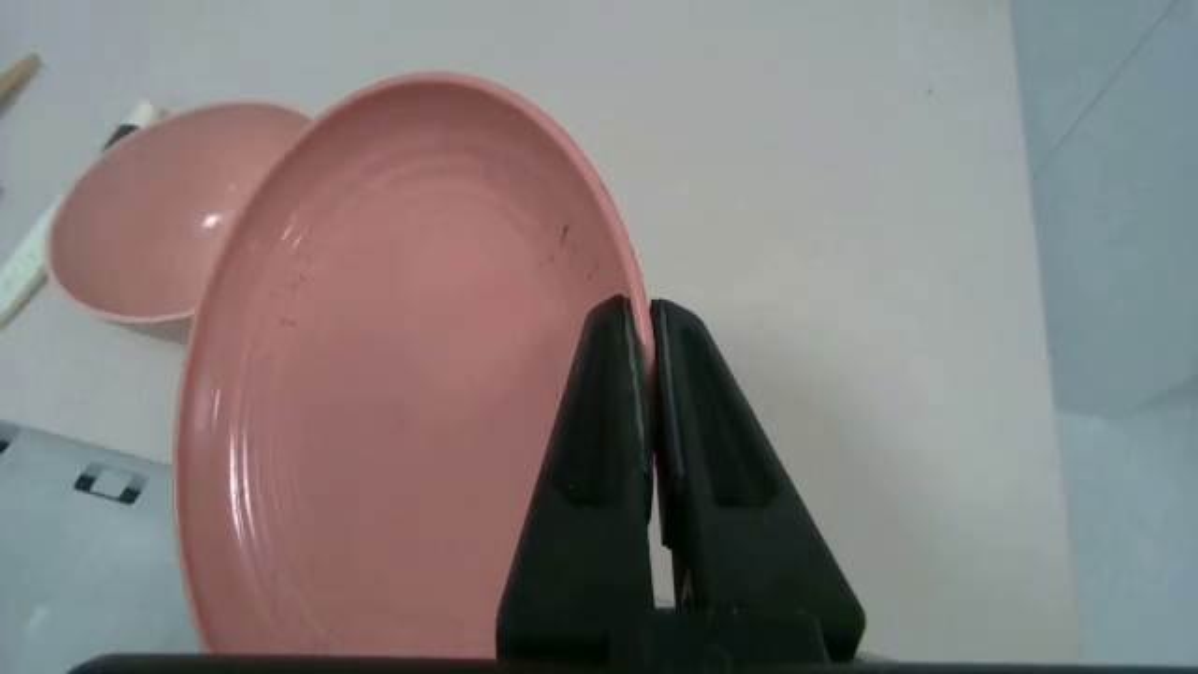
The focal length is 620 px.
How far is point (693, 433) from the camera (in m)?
0.095
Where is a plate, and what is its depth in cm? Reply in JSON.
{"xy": [425, 253], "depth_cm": 17.4}
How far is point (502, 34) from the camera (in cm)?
54.5
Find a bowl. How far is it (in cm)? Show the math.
Location: (139, 231)
Opposite edges: (95, 311), (219, 106)
Apparent span = √((219 − 95)² + (311 − 106)²) = 240 px
Real span ≈ 13.2 cm
Distance = focal length × real span / apparent span = 620 × 13.2 / 240 = 34.1 cm
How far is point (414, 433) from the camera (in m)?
0.173
